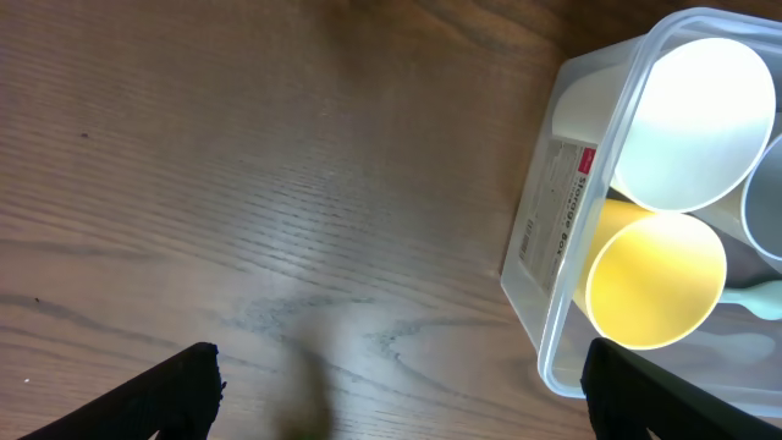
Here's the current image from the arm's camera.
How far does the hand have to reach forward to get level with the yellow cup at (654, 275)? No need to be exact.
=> 123 mm
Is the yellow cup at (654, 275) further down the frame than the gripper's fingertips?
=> no
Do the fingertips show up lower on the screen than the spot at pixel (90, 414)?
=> no
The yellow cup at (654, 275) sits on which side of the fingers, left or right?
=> right
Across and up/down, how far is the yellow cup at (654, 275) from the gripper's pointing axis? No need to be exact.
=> 153 mm right, then 58 mm down
